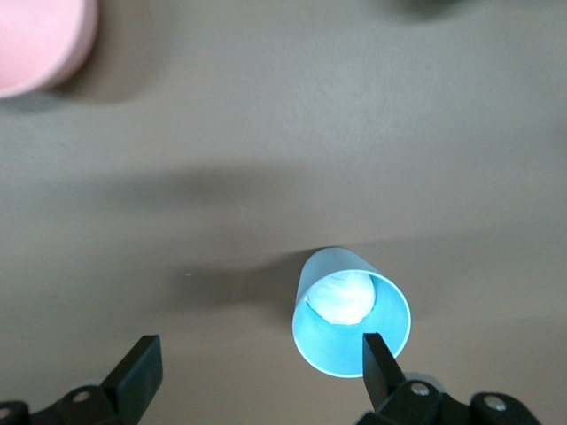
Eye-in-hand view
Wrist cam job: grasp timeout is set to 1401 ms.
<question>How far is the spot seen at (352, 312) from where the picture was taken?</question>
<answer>10.7 inches</answer>
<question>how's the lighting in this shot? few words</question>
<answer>dim and uneven, soft shadows</answer>
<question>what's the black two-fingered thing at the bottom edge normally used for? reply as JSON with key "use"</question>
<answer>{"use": "gripping and picking up objects"}</answer>
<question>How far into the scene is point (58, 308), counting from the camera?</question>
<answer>11.8 inches</answer>
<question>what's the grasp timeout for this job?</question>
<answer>The grasp timeout is 1401 ms.</answer>
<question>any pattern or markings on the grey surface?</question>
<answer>It's mostly plain grey with no printed pattern, just soft shadows across it.</answer>
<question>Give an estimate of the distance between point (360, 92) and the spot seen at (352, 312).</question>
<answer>6.8 inches</answer>
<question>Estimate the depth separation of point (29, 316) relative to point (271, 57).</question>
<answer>1.7 inches</answer>
